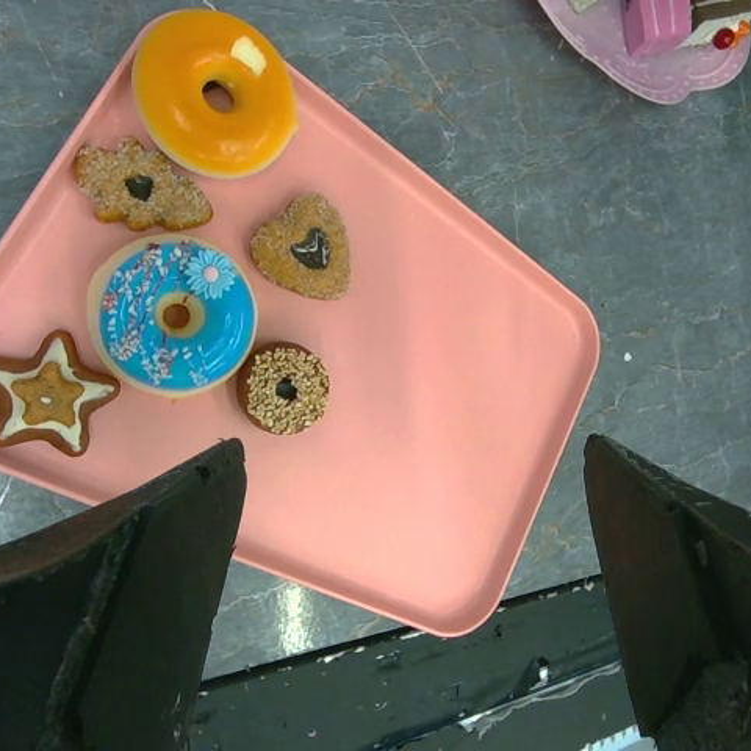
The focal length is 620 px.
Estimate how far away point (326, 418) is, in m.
0.32
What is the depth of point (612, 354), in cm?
42.5
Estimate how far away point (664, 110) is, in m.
0.44
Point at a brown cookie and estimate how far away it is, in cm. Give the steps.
Position in the image: (132, 183)
Edges: (110, 221), (167, 159)
Size in the image = sqrt((167 - 110)^2 + (221 - 159)^2) = 84 px
Actual size: about 3.7 cm
Depth = focal length * actual size / size in the image = 620 * 3.7 / 84 = 27.3 cm
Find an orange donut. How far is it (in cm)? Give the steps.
Position in the image: (201, 47)
Edges: (159, 147), (266, 39)
Size in the image = sqrt((266 - 159)^2 + (147 - 39)^2) = 152 px
Actual size: about 6.7 cm
Depth = focal length * actual size / size in the image = 620 * 6.7 / 152 = 27.3 cm
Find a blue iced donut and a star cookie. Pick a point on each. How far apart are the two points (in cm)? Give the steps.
Blue iced donut: pixel (169, 301), depth: about 25.3 cm
Star cookie: pixel (47, 395), depth: about 24.4 cm
Gap in the image plane: about 6.0 cm
Depth gap = 25.3 - 24.4 = 0.9 cm
Total distance = sqrt(gap in the image plane^2 + depth gap^2) = sqrt(6.0^2 + 0.9^2) = 6.1 cm
